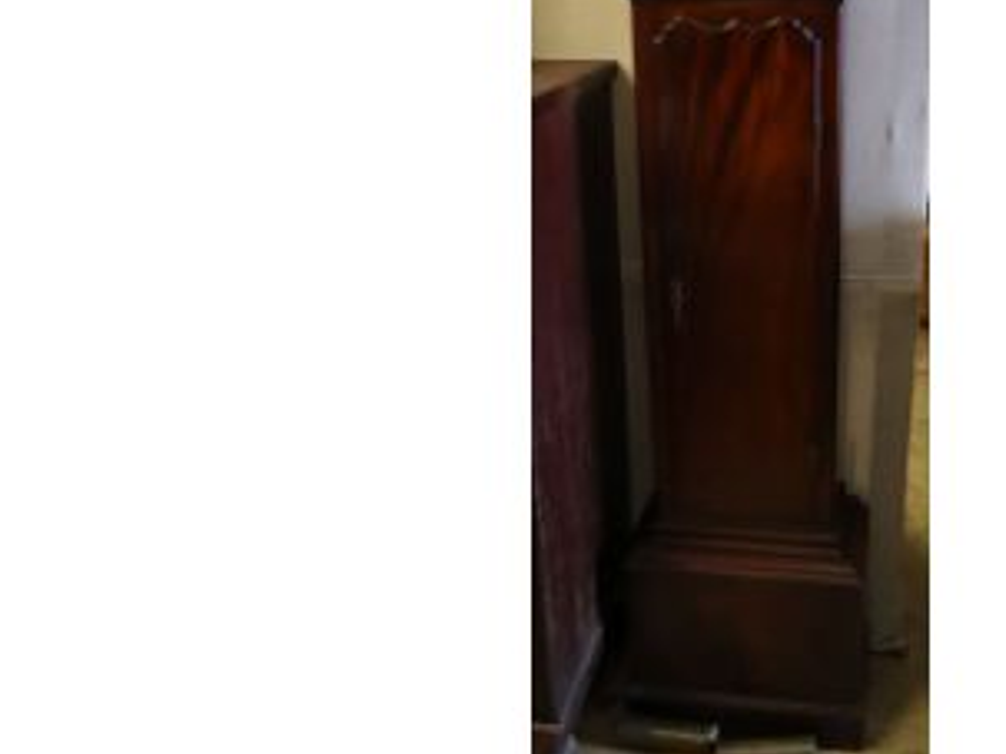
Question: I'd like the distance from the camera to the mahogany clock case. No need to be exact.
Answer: About 2.7 m.

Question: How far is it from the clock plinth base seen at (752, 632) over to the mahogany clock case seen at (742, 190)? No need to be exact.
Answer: About 0.8 m.

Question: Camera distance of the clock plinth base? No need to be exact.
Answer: About 2.9 m.

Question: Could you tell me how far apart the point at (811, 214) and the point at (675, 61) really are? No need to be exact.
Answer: About 0.4 m.

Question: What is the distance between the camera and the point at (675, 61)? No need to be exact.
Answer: About 2.7 m.

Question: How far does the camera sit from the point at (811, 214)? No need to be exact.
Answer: About 2.7 m.

